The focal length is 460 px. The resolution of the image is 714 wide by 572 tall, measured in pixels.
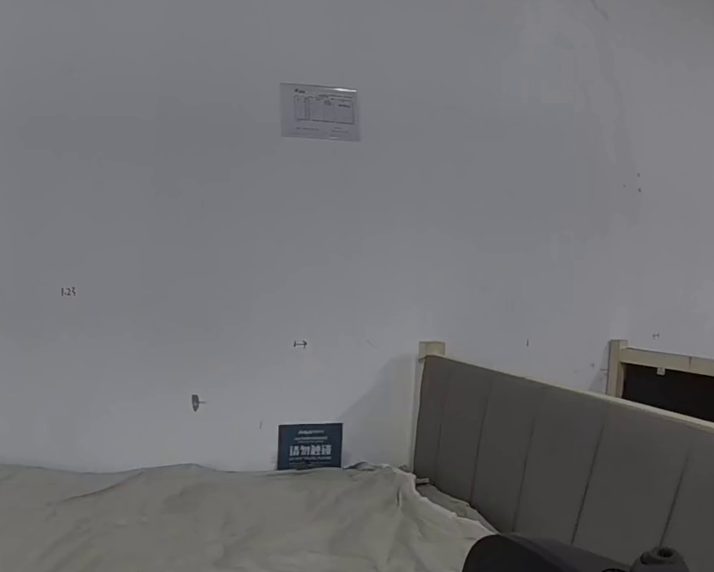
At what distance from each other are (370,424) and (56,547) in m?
0.87

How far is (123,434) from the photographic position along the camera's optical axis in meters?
1.04

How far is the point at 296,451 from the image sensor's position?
1.19m

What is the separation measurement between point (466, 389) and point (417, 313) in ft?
1.21

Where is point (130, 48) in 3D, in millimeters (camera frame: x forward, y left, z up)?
(1078, 579, 679)

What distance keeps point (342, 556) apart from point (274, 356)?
58.9 cm

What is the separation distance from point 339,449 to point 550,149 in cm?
117.9

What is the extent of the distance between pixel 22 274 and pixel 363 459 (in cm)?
105.8

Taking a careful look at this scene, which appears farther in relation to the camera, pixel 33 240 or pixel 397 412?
pixel 397 412

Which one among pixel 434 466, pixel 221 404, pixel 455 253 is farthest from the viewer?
pixel 455 253

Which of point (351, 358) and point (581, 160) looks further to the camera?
point (581, 160)

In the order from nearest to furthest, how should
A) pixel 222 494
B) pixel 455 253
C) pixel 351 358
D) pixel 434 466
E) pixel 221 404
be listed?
pixel 222 494, pixel 434 466, pixel 221 404, pixel 351 358, pixel 455 253

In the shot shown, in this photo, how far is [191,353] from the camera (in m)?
1.11

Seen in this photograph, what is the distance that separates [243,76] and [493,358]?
42.60 inches

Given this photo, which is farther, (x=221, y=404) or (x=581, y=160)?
(x=581, y=160)

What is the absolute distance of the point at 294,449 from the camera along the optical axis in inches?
46.83

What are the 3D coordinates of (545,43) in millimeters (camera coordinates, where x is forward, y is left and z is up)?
(1536, -751, 869)

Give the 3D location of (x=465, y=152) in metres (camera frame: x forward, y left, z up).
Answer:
(1.390, -0.346, 0.398)

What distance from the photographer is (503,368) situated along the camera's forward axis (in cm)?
141.2

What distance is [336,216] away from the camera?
1.25 meters

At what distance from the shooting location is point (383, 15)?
132.6cm

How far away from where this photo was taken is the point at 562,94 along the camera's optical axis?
1542mm

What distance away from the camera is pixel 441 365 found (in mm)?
1115
